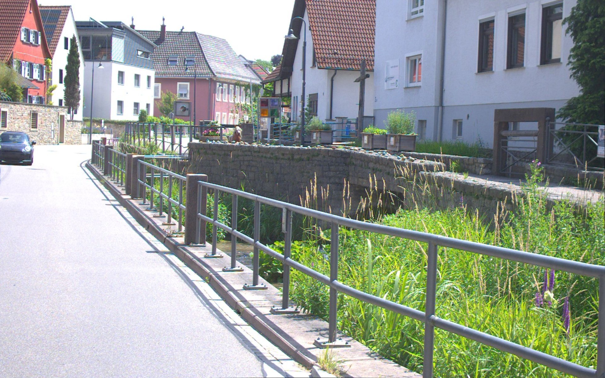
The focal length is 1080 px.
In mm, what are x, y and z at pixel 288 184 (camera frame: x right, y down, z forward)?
(-289, -20, 25061)

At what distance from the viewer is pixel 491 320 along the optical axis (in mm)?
7608

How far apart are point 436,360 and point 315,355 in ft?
3.11

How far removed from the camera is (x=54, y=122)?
77965 mm

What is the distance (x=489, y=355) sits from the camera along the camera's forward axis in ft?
24.0

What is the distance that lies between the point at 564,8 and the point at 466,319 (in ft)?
94.3

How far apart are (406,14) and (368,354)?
125ft

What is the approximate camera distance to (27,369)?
7.73m

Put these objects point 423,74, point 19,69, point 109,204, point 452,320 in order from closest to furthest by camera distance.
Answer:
point 452,320, point 109,204, point 423,74, point 19,69

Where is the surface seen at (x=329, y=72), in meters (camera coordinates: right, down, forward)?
(1.49, -5.78, 56.01)

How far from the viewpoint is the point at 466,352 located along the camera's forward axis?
282 inches

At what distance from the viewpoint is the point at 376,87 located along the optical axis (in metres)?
54.8

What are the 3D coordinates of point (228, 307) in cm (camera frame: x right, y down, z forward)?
(-73, 125, 1105)

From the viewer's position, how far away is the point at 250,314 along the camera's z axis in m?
10.4

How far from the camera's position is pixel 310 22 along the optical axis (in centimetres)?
6061

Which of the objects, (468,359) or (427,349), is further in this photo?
(427,349)

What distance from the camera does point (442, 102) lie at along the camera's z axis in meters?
40.3

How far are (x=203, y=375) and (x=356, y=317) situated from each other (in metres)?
1.94

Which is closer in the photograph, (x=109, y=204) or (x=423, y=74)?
(x=109, y=204)

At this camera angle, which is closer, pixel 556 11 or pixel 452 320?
pixel 452 320

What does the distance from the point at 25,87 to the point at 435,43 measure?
40.0m

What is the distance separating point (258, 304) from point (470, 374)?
4.06m

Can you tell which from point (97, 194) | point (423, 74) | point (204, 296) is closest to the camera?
point (204, 296)
